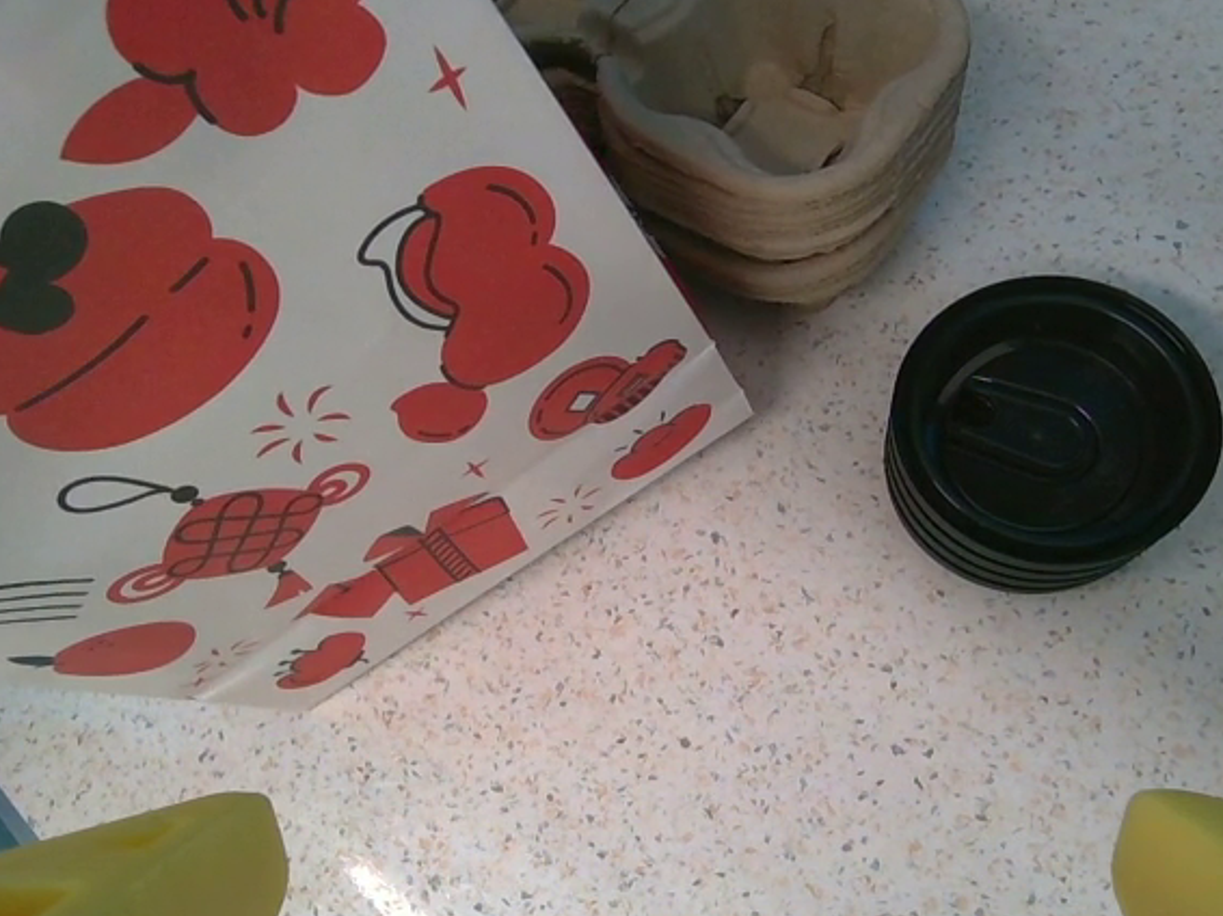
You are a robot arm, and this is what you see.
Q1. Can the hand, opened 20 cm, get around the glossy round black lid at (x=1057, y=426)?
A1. Yes.

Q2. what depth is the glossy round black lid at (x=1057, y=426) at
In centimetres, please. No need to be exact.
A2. Approx. 26 cm.

